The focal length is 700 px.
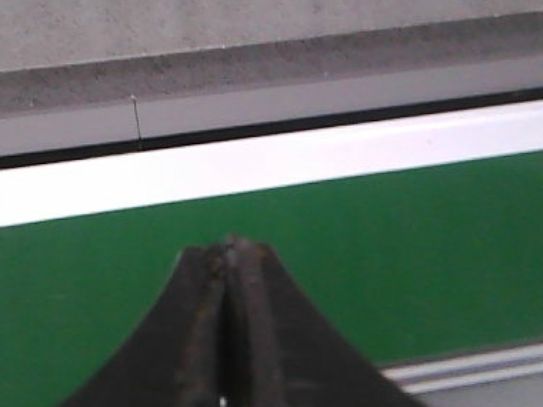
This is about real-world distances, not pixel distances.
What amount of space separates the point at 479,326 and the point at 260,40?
1.006 ft

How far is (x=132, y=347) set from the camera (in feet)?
0.277

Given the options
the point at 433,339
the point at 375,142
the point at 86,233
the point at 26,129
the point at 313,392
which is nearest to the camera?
the point at 313,392

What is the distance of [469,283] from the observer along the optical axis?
1.296ft

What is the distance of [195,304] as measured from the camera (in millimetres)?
96

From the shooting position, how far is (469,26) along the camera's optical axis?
60.4cm

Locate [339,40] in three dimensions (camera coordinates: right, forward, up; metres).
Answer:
(0.058, 0.590, 0.138)

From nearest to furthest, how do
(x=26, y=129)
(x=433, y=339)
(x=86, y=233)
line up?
(x=433, y=339) → (x=86, y=233) → (x=26, y=129)

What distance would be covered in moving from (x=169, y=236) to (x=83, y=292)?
0.063 m

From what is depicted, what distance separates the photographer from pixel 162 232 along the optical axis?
16.96 inches

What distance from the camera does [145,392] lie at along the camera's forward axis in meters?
0.075

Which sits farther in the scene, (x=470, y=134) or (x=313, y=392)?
(x=470, y=134)

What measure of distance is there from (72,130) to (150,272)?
247 mm

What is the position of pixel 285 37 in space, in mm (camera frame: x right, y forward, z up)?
(12, 582, 139)

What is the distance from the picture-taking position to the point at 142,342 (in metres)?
0.086

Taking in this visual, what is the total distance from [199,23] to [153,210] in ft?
0.758

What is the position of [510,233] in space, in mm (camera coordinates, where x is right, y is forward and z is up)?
(139, 425, -16)

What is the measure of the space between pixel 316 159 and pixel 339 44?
3.93 inches

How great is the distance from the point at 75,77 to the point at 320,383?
1.730 ft

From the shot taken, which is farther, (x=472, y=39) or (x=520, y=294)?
(x=472, y=39)

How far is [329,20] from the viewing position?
0.607m

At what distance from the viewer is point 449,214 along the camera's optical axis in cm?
43.9

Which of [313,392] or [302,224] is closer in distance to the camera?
[313,392]
